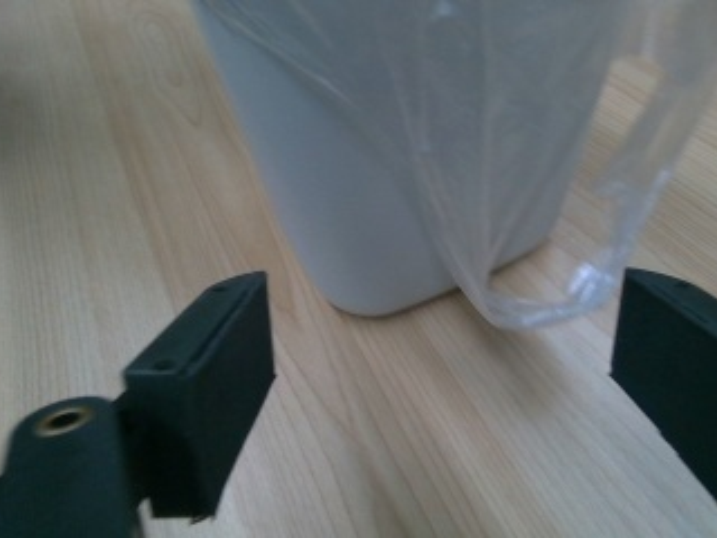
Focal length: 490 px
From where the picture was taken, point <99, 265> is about 8 in away.
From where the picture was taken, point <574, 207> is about 8 in away.
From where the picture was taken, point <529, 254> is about 7 in away.
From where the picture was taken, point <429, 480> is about 6 in away.
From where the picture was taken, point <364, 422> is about 6 in away.
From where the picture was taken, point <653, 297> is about 3 in away.
